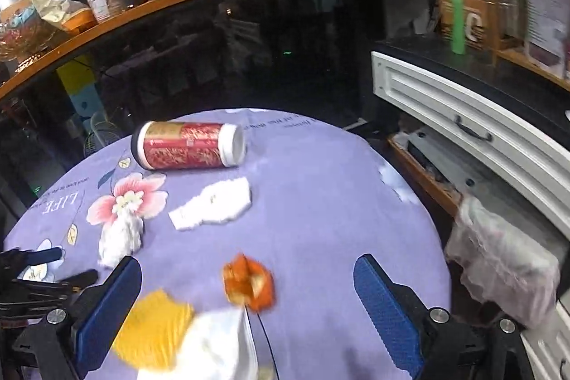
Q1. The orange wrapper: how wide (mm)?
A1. about 47 mm

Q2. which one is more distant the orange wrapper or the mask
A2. the orange wrapper

